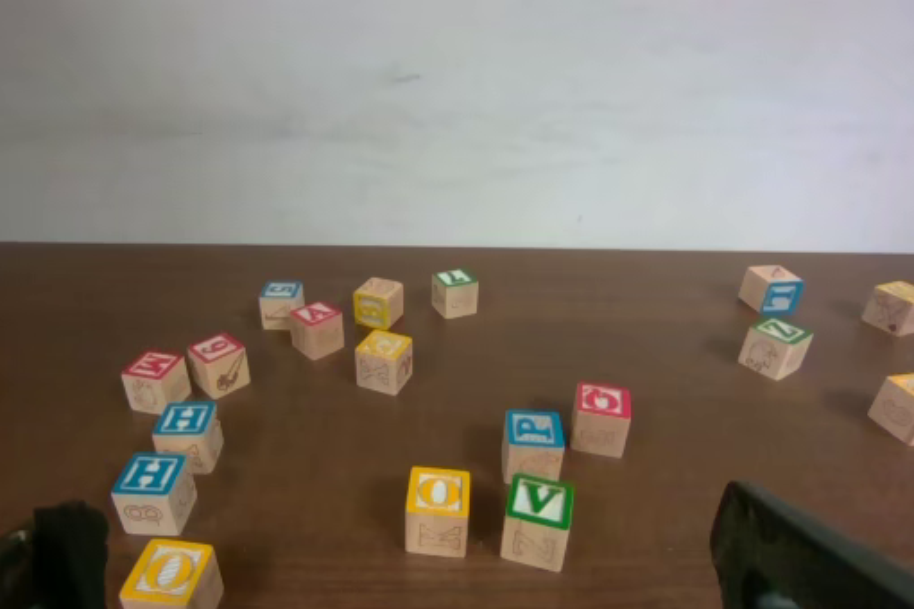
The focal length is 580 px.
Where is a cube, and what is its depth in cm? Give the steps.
Pixel: (439, 486)
Edges: (433, 553), (442, 469)
Size in the image = √((442 - 433)² + (553 - 469)²) = 84 px
Physical size ≈ 4.0 cm
Distance = focal length × physical size / size in the image = 580 × 4.0 / 84 = 27.6 cm
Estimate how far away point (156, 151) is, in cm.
59.6
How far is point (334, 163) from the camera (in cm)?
58.7
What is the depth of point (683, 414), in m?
0.380
